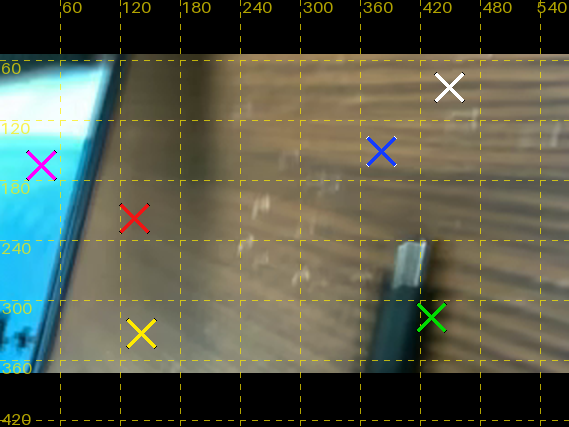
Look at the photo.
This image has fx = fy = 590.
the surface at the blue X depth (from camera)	11 centimeters
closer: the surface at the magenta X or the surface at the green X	the surface at the green X
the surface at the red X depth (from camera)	18 centimeters
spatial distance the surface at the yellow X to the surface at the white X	12 centimeters
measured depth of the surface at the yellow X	18 centimeters
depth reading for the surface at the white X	9 centimeters
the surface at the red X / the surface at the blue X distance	10 centimeters
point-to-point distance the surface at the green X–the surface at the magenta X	8 centimeters
